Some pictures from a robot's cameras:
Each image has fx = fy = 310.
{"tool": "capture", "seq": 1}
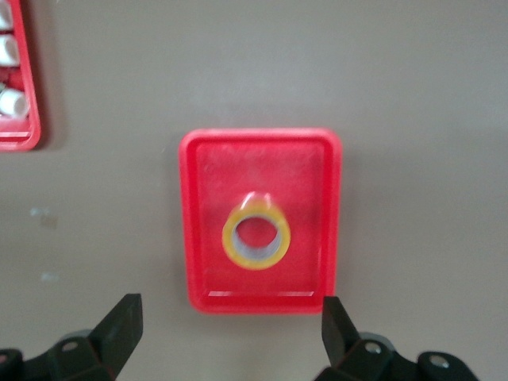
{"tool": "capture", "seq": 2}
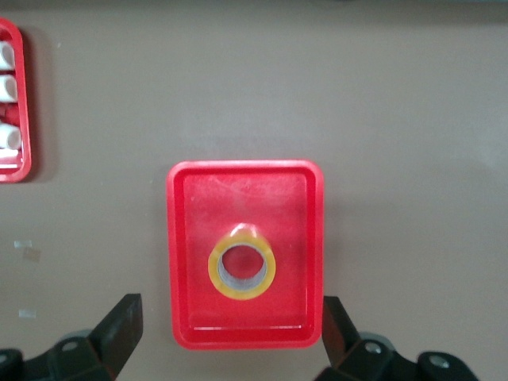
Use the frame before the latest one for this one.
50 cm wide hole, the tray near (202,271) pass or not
yes

